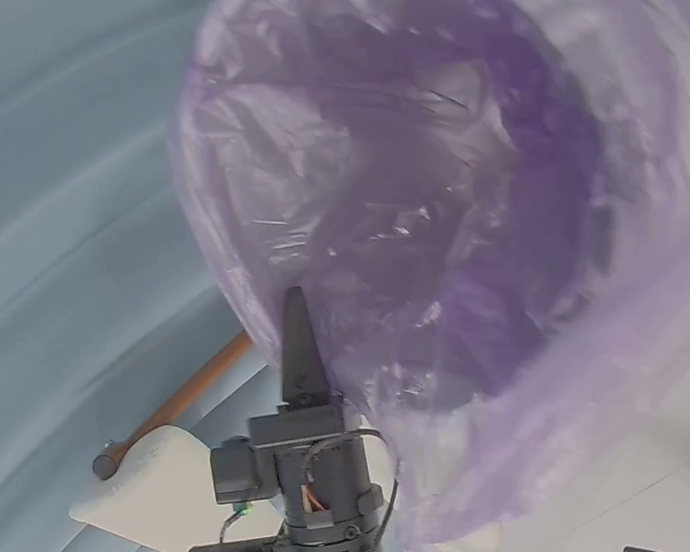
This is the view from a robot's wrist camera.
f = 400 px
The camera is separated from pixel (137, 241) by 20.3 in.
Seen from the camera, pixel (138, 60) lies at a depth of 16.0 in.
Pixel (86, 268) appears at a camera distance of 19.2 in.
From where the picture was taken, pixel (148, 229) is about 20.6 in away.
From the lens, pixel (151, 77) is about 16.0 in away.
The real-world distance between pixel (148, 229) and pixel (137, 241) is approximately 0.8 in.
